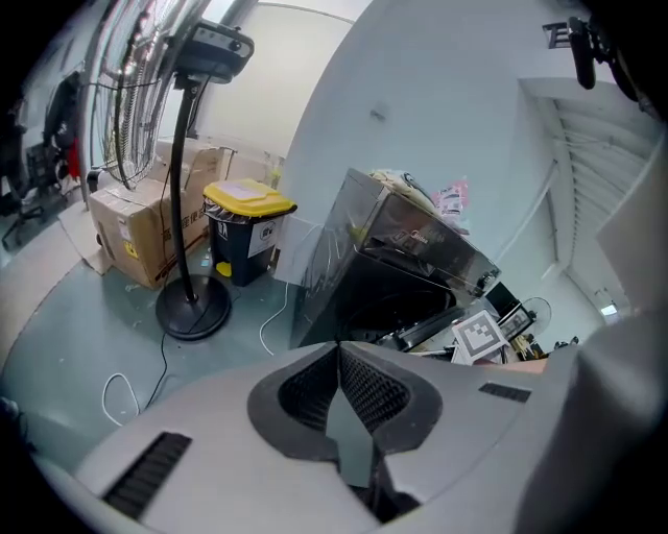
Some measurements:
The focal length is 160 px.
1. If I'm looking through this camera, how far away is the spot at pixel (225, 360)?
587 mm
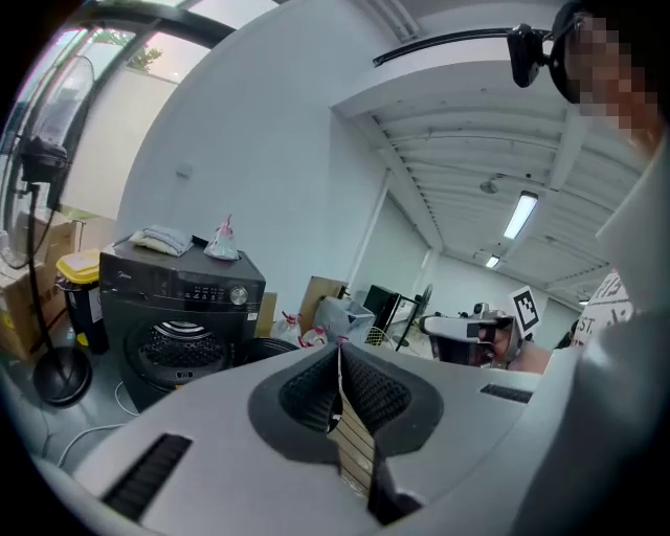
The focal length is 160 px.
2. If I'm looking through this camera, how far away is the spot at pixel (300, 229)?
1433 mm
